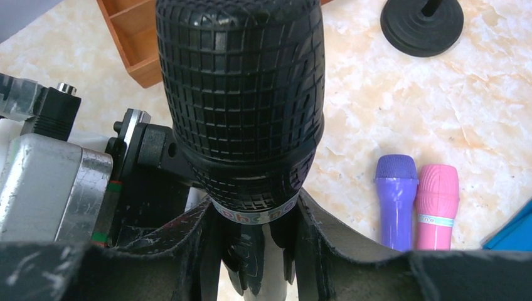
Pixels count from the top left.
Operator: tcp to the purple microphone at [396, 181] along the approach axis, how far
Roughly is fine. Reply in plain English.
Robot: Still 9 centimetres.
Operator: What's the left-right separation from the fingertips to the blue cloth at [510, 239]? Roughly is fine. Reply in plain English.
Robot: It comes to 29 centimetres right.
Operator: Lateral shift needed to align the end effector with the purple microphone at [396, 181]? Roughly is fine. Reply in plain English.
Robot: 15 centimetres right.
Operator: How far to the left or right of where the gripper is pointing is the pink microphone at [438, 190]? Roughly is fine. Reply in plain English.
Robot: 20 centimetres right, roughly.
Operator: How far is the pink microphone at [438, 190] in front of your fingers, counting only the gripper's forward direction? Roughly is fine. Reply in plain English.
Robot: 8 centimetres in the pointing direction.
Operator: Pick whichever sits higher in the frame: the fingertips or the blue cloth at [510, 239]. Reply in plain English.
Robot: The fingertips are higher in the frame.
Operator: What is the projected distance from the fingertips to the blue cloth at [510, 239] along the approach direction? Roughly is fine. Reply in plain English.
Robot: About 4 centimetres, forward only.
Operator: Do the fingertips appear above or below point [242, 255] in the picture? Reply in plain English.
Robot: In the picture, the fingertips are above point [242, 255].
